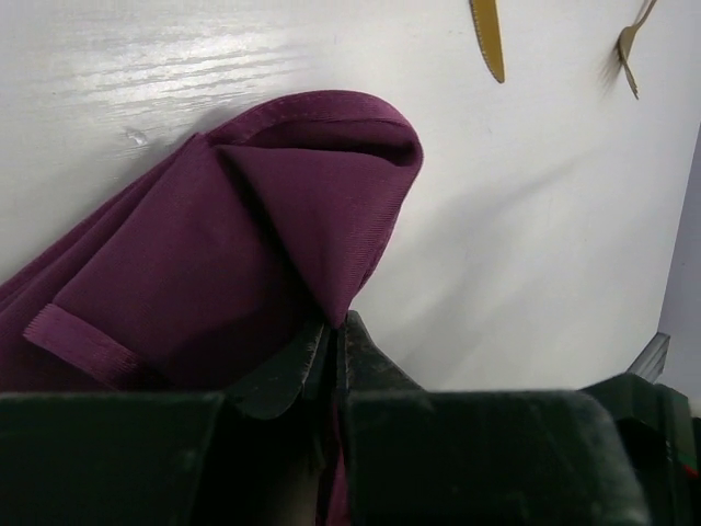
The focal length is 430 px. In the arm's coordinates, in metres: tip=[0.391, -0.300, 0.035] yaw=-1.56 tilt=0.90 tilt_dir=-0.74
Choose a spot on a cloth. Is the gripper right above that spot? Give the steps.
Cloth: pixel (259, 227)
Where the gripper would land: (336, 315)
Offset right in the picture ≈ -0.021 m
Offset up in the picture ≈ 0.032 m
Picture right, in the arm's axes = (cos(yaw), sin(yaw)) = (cos(-1.56), sin(-1.56)) = (0.011, -1.000)
Picture up, in the arm's axes = (-sin(yaw), cos(yaw)) = (1.000, 0.011)
Move = offset right × picture right + offset up × picture up = -0.021 × (0.011, -1.000) + 0.032 × (1.000, 0.011) = (0.032, 0.021) m
New position = tip + move = (0.391, -0.300) + (0.032, 0.021) = (0.423, -0.279) m
Length of the move = √(0.032² + 0.021²) = 0.038 m
Lined up (within 0.02 m)? 0.038 ≥ 0.02, so no
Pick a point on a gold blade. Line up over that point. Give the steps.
Gold blade: pixel (485, 15)
Where the gripper would land: (336, 315)
Offset right in the picture ≈ 0.105 m
Offset up in the picture ≈ 0.115 m
Picture right, in the arm's axes = (cos(yaw), sin(yaw)) = (cos(-1.56), sin(-1.56)) = (0.011, -1.000)
Picture up, in the arm's axes = (-sin(yaw), cos(yaw)) = (1.000, 0.011)
Move = offset right × picture right + offset up × picture up = 0.105 × (0.011, -1.000) + 0.115 × (1.000, 0.011) = (0.116, -0.104) m
New position = tip + move = (0.391, -0.300) + (0.116, -0.104) = (0.507, -0.404) m
Length of the move = √(0.116² + (-0.104)²) = 0.156 m
Already lined up (within 0.02 m)? 0.156 ≥ 0.02, so no
